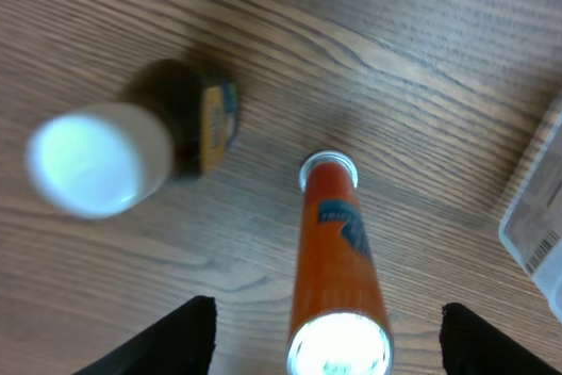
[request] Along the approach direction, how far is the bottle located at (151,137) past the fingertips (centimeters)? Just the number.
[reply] 2.6
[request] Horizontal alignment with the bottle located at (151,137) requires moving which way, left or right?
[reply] left
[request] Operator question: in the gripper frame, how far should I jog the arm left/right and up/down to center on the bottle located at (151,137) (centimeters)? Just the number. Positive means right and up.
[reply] -5.0, 4.2
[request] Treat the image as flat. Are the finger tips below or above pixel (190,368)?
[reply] above
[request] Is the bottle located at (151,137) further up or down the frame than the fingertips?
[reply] up
